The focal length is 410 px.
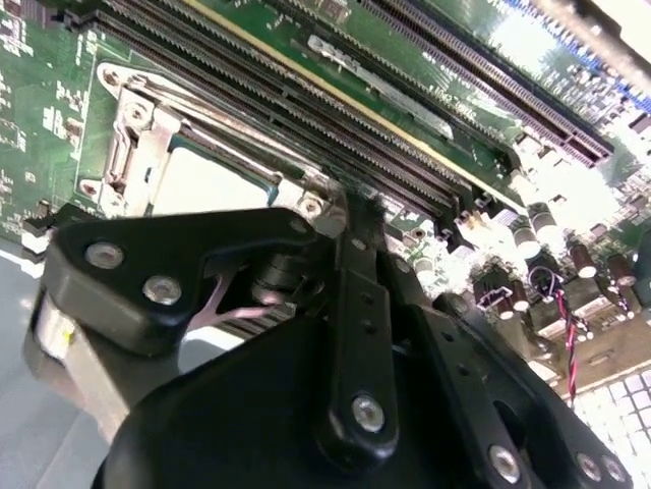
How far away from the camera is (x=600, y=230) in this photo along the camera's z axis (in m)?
0.150

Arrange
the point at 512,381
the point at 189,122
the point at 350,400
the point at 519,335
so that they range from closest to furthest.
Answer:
1. the point at 350,400
2. the point at 512,381
3. the point at 189,122
4. the point at 519,335

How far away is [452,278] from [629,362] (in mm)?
71

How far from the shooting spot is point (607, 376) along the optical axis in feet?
0.504

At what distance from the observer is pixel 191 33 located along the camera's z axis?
4.72 inches

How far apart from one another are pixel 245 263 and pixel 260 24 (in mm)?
58

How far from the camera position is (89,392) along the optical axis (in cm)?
6.9

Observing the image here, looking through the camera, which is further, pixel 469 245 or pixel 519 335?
pixel 519 335

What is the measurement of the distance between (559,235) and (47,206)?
219 mm

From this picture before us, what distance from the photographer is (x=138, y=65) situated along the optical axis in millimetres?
131

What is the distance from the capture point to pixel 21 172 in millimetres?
171

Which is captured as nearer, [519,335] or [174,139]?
[174,139]

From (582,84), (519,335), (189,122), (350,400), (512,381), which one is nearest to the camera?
(350,400)

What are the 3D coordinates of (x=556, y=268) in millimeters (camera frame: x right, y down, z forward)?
(91, 10, 156)

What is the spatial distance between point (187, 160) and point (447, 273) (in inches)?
4.57

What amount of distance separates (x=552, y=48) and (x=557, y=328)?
0.370 ft

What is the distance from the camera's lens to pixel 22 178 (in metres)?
0.173

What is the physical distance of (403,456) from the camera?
0.066 meters

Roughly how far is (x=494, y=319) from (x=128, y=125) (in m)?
0.178

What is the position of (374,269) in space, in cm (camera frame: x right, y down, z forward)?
(1.4, 0.7, 10.9)

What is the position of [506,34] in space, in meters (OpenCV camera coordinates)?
(0.051, -0.058, 0.112)

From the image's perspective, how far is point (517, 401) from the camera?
0.304ft
